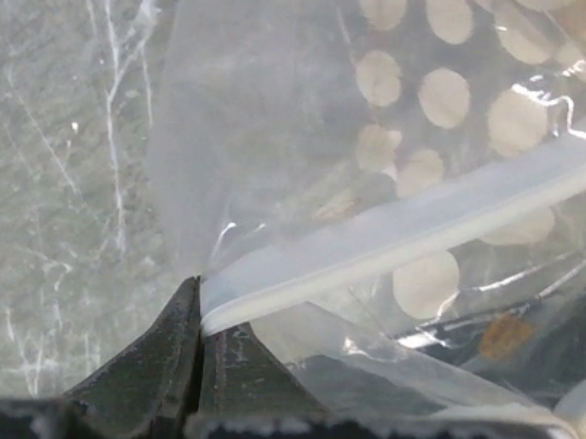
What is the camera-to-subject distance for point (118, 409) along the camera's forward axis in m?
0.075

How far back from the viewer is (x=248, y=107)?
384 mm

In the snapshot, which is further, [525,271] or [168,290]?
[168,290]

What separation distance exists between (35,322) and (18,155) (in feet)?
0.428

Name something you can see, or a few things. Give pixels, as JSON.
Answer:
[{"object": "zipper", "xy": [435, 215]}]

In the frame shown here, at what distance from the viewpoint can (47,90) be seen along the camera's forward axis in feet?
1.373

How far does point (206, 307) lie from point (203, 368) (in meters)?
0.026

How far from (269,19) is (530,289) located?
0.232 m

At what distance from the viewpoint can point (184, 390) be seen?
85mm

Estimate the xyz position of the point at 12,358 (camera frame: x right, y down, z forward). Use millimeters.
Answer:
(-224, 111, 479)

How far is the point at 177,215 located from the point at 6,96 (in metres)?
0.147

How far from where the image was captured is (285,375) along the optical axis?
8.9cm

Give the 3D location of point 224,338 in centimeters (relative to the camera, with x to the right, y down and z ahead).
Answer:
(-1.2, 2.0, 10.4)

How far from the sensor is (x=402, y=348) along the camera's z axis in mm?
431

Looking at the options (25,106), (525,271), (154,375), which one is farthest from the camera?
(25,106)

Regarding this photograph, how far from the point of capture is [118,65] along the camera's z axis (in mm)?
409

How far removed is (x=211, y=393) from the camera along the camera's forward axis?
0.084 m

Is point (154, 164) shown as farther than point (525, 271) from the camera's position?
Yes
